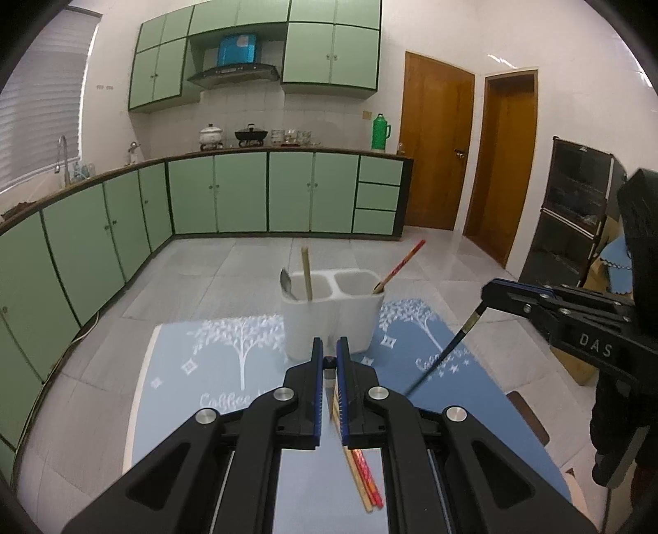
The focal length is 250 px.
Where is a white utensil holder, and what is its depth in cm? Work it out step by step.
Position in the image: (344, 307)
Edges: (283, 318), (380, 310)
Size in pixels = √((380 − 283)² + (318 − 310)²) = 97 px
True size ≈ 13.9 cm
Depth = focal length × true size ÷ size in pixels = 250 × 13.9 ÷ 97 = 35.8 cm
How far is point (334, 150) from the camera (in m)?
1.797
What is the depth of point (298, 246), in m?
2.010
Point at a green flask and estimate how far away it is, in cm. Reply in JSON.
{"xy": [380, 127], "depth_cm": 176.4}
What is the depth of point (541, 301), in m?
0.106
